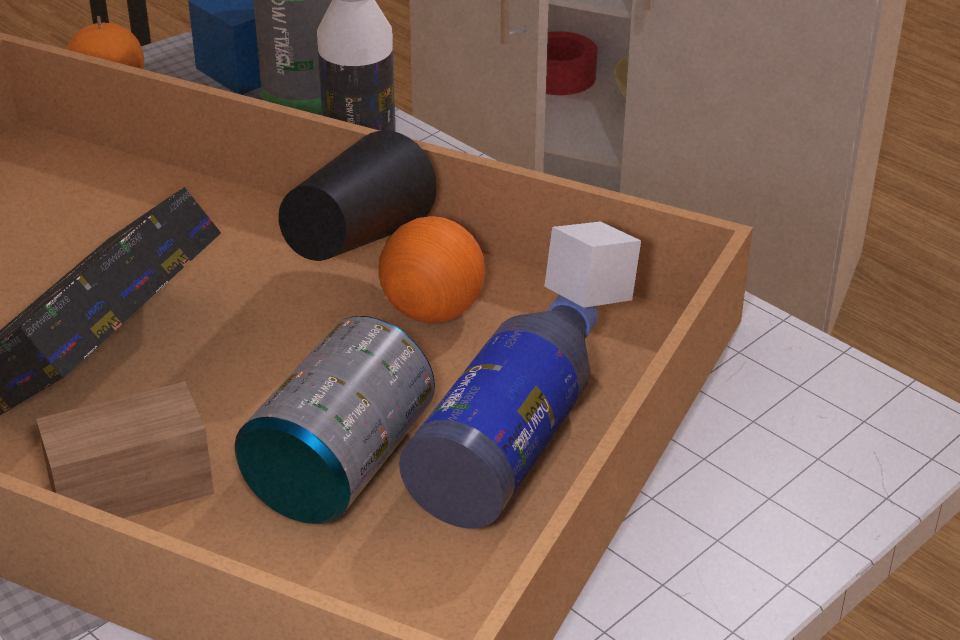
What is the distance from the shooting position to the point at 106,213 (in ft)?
3.83

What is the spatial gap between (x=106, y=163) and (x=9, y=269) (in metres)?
0.14

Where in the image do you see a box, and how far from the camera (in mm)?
(99, 296), 960 mm

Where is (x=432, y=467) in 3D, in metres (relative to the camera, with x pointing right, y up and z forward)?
(-0.026, -0.082, 0.898)

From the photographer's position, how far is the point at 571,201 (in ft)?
3.51

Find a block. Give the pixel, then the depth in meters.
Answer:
(129, 452), 0.896 meters

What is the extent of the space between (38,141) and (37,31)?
199.0 cm

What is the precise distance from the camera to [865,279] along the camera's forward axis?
2.48 m

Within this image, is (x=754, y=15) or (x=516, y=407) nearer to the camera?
(x=516, y=407)

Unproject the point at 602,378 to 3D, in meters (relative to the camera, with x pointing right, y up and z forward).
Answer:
(0.077, -0.037, 1.022)

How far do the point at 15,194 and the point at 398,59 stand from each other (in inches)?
74.87

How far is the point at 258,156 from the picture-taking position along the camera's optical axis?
1.18 metres

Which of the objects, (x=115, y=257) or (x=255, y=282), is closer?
(x=115, y=257)

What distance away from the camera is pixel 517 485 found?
0.91m

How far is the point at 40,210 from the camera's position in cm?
117.2

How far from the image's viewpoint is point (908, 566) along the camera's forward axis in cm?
200.4

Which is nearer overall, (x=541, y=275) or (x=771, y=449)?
(x=771, y=449)

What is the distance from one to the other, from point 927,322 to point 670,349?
157.0cm

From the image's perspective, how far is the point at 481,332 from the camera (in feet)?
3.47
